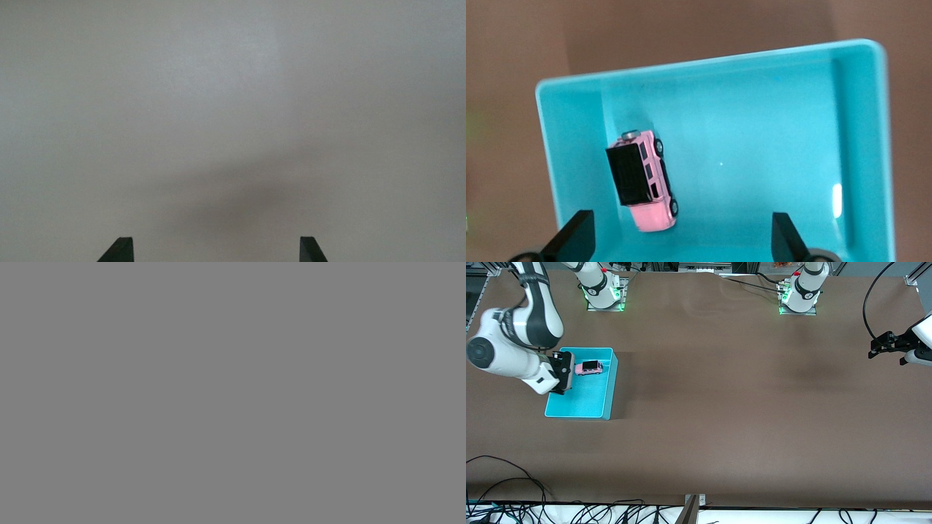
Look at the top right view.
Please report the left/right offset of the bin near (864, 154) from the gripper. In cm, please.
right: 16.5 cm
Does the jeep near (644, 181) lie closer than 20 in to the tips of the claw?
yes
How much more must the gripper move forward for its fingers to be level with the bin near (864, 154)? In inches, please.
5.0 in
